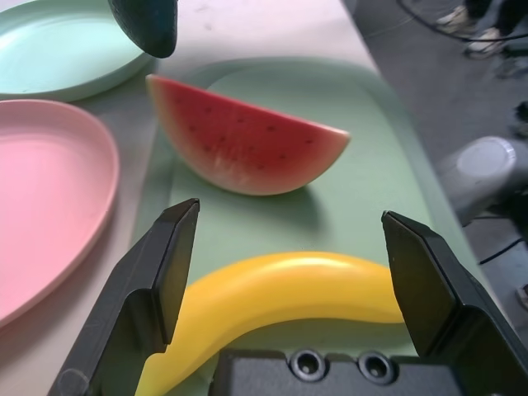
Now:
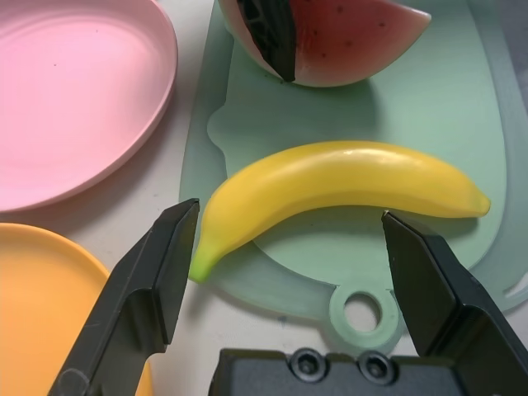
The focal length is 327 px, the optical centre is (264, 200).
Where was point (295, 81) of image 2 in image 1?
[237, 190]
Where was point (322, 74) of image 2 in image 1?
[261, 184]
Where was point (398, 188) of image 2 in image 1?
[344, 297]
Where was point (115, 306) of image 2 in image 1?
on the gripper
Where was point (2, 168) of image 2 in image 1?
out of view
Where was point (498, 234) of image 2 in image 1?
hidden
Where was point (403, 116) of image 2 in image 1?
[342, 219]
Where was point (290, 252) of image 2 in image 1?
hidden
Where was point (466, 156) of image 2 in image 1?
hidden
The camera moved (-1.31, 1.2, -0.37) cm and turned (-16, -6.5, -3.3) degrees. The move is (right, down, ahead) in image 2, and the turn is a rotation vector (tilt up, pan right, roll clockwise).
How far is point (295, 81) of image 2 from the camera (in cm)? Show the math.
Match in image 1: (237, 190)
Lens distortion: small
With the camera's turn undone = (237, 190) rotated by (16, 6.5, 3.3) degrees = (277, 95)
Shift in x = 277 − 295 = -18 px
Pixels from centre = 277 − 264 = 13 px
Depth = (focal length × move right − pixels from centre × move ahead) ÷ shift = (327 × (-1.31) − 13 × (-0.37)) ÷ (-18) = (-428.37 − (-4.81)) ÷ (-18) = -423.56 ÷ (-18) = 23.5 cm
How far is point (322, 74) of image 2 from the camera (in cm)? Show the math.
Match in image 1: (261, 184)
Lens distortion: small
With the camera's turn undone = (261, 184) rotated by (16, 6.5, 3.3) degrees = (303, 89)
Shift in x = 303 − 322 = -19 px
Pixels from centre = 303 − 264 = 39 px
Depth = (focal length × move right − pixels from centre × move ahead) ÷ shift = (327 × (-1.31) − 39 × (-0.37)) ÷ (-19) = (-428.37 − (-14.43)) ÷ (-19) = -413.94 ÷ (-19) = 21.8 cm
